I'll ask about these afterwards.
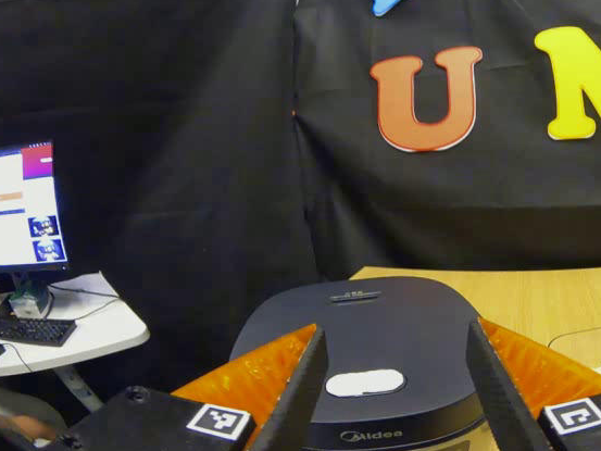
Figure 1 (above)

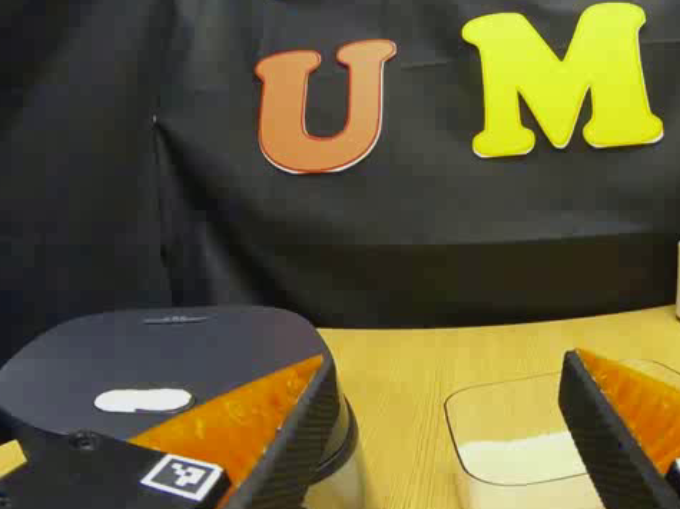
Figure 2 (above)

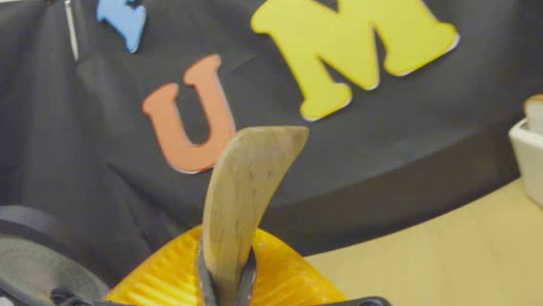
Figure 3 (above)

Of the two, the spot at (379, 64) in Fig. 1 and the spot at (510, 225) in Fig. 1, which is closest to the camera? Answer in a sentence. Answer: The spot at (379, 64) in Fig. 1 and the spot at (510, 225) in Fig. 1 differ in depth, and the closer of them is the spot at (510, 225) in Fig. 1.
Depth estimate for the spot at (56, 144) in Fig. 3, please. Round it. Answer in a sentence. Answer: The depth of the spot at (56, 144) in Fig. 3 is 98 cm.
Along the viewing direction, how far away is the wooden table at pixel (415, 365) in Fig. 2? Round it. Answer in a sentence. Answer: The wooden table at pixel (415, 365) in Fig. 2 has a depth from the camera of 65 cm.
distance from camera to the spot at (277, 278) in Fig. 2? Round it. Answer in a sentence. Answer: The spot at (277, 278) in Fig. 2 is at a depth of 93 cm.
